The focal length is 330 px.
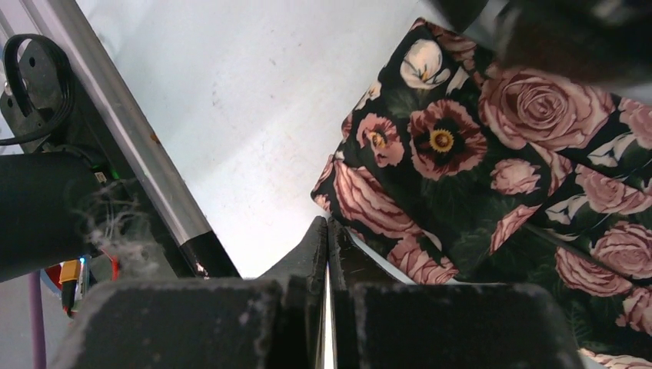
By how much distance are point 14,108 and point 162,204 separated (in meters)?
0.126

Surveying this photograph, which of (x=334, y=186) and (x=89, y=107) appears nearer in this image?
(x=334, y=186)

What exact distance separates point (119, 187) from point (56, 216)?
3.3 cm

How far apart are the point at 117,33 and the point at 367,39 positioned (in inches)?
5.83

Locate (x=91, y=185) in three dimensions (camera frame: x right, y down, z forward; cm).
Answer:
(-13.1, 0.0, 18.2)

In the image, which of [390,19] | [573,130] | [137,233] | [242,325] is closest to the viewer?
[242,325]

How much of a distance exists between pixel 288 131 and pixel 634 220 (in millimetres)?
132

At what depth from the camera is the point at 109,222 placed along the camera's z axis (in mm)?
185

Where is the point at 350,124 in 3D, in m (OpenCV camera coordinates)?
(0.008, -0.021, 0.117)

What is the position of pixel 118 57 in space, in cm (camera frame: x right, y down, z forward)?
(-12.1, -7.3, 18.8)

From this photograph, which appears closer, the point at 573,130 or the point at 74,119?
the point at 573,130

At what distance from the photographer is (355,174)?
11.5 centimetres

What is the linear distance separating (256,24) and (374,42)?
58 millimetres

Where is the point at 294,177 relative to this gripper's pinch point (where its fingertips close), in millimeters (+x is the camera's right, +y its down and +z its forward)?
(-16, -22, 7)

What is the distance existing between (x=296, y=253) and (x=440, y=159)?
0.056m

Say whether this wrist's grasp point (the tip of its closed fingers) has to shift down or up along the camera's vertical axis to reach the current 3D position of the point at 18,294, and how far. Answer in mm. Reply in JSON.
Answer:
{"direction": "down", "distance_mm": 73}

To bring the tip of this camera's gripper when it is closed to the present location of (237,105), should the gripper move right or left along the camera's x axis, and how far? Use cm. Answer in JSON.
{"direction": "left", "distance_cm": 4.4}

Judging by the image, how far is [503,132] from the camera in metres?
0.110

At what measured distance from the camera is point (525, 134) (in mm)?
111

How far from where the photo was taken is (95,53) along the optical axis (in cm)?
19.6

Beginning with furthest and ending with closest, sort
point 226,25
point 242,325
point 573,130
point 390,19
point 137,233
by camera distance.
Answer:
1. point 137,233
2. point 226,25
3. point 390,19
4. point 573,130
5. point 242,325

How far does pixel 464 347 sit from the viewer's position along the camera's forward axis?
0.098ft

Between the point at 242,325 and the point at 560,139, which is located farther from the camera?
the point at 560,139

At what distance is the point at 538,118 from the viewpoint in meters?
0.110

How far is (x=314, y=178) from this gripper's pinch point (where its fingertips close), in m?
0.022

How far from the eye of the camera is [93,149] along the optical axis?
0.632 ft

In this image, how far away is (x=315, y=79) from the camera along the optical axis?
0.145 m
